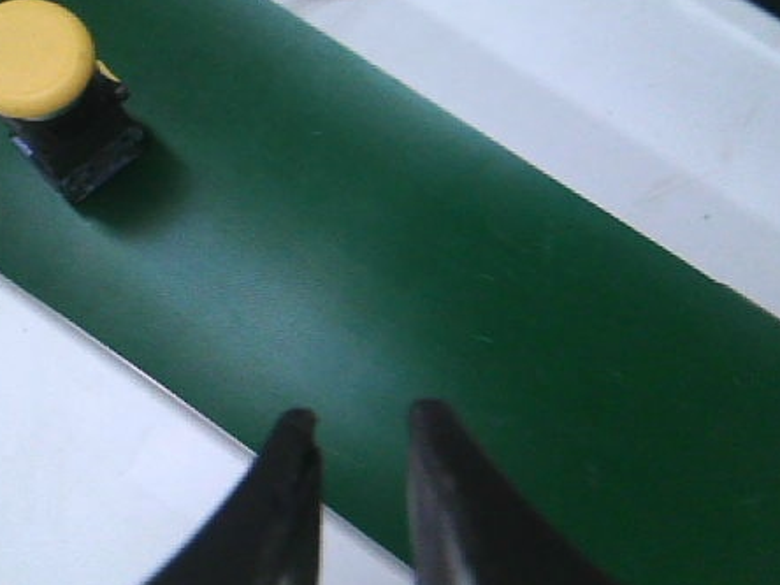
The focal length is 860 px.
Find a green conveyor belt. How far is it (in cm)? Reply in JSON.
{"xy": [318, 245], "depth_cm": 31.5}
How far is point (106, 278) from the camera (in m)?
0.307
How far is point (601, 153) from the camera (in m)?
0.406
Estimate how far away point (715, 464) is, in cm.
30.2
